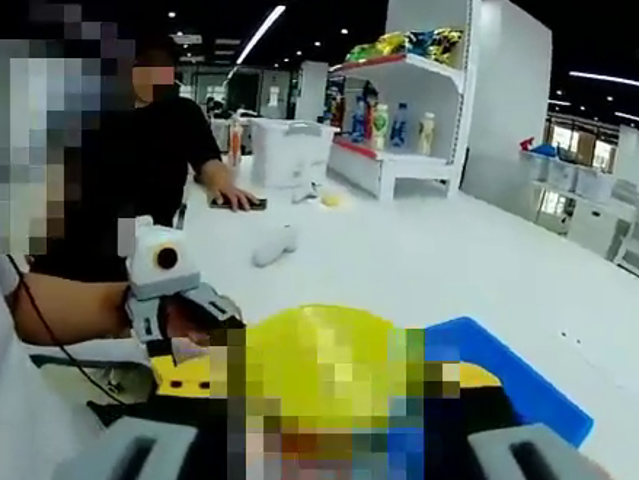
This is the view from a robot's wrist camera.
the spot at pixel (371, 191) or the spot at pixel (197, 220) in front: spot at pixel (197, 220)
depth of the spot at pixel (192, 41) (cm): 438.8
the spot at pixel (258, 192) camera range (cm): 104.5
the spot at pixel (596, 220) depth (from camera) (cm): 153.5
